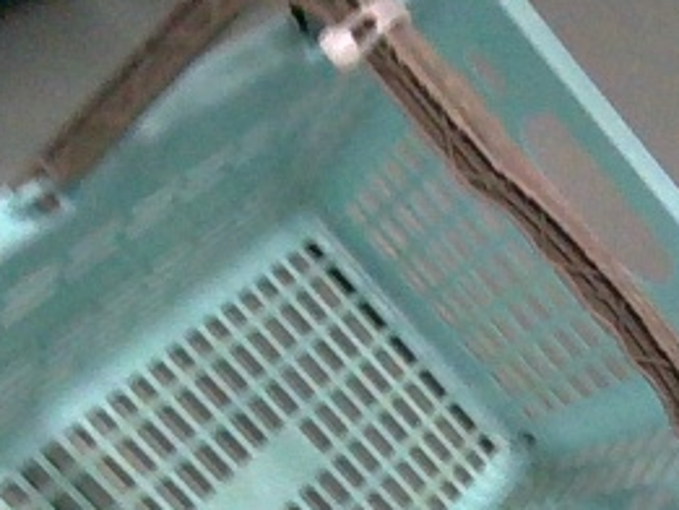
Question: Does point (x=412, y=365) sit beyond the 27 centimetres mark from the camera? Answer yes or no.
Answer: yes

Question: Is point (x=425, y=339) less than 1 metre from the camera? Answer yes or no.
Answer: yes

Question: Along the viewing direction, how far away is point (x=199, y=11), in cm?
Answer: The camera is 31.3 centimetres from point (x=199, y=11).

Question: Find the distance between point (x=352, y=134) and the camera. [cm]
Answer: Roughly 56.0 centimetres from the viewpoint.

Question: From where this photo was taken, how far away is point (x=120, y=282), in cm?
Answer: Approximately 46.2 centimetres.

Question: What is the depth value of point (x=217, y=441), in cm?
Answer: Its depth is about 55.2 centimetres.

